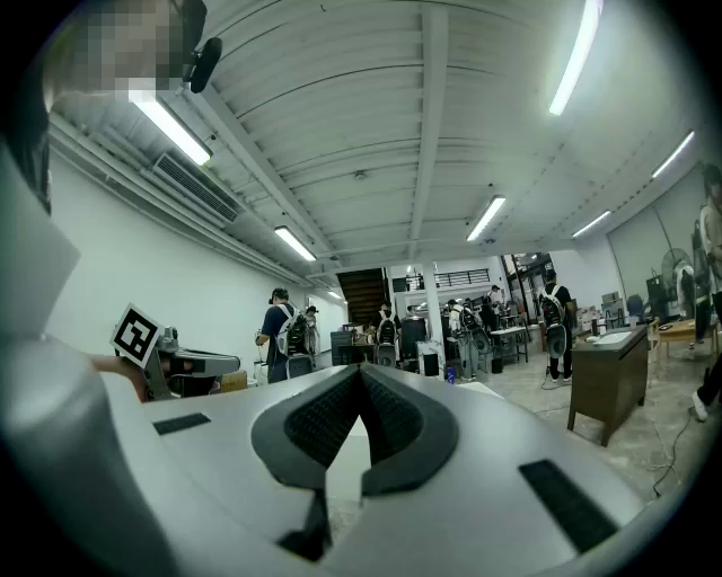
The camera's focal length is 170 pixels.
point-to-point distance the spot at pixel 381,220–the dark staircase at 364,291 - 2.23 m
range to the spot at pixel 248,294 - 3.11 m
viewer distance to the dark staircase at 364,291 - 4.60 m
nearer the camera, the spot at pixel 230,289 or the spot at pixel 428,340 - the spot at pixel 230,289
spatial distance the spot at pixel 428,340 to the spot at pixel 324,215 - 3.07 m
